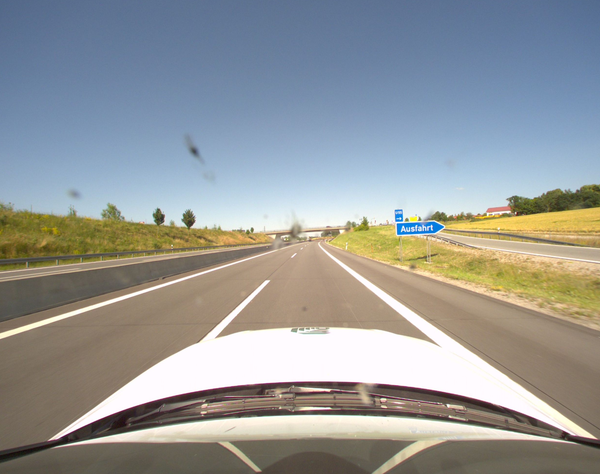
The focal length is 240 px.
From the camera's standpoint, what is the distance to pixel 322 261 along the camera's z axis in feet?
52.4

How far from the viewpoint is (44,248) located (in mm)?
23314

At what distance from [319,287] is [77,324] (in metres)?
5.50

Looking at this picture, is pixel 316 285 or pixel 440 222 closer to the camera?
pixel 316 285

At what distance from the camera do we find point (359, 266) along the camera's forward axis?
510 inches

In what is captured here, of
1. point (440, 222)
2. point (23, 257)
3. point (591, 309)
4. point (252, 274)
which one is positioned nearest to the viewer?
point (591, 309)

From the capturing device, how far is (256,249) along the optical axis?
91.7ft

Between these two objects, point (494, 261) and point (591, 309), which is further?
point (494, 261)

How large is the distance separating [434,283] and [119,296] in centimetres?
944

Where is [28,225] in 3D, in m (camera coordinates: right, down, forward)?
(-28.25, -1.13, 25.51)

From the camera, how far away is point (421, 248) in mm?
22929

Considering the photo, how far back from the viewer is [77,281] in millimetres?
6696

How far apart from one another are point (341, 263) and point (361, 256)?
6133 millimetres

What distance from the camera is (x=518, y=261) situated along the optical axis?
35.1ft

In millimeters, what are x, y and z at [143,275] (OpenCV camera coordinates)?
(-5936, 1442, 9157)

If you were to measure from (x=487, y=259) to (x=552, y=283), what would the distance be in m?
5.29

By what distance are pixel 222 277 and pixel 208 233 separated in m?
62.1

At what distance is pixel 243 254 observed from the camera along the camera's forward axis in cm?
2258

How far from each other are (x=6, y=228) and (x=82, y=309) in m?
29.0

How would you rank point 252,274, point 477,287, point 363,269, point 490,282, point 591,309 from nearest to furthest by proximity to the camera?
point 591,309 < point 477,287 < point 490,282 < point 252,274 < point 363,269

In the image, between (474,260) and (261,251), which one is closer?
(474,260)

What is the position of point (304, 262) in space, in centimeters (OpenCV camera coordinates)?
(30, 167, 1561)

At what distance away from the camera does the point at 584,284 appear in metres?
7.04
